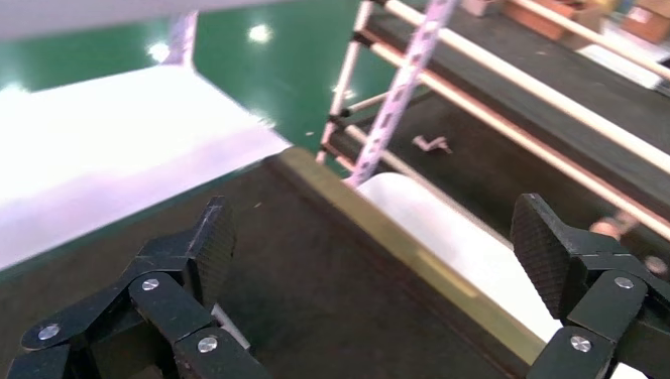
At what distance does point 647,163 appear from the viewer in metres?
0.903

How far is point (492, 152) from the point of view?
5.039 feet

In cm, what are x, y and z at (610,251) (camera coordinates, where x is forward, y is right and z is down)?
(12.1, 7.8, 1.8)

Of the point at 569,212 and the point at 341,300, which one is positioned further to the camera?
the point at 569,212

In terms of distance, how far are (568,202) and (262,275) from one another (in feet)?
4.305

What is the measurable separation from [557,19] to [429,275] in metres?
1.351

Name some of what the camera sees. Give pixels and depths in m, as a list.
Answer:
- brass rim strip [403,243]: 0.516 m

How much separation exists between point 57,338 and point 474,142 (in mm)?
1568

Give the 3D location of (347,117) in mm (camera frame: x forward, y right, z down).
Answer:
(1386, 40, -228)

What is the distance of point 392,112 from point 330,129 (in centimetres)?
76.8

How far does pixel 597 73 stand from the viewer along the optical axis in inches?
53.25

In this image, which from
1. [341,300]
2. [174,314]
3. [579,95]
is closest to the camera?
[174,314]

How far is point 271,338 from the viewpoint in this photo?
400 millimetres

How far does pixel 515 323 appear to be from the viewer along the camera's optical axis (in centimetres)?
47.6

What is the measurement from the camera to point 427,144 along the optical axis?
1461 millimetres

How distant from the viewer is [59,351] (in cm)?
8.9

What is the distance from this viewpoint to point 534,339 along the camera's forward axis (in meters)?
0.464
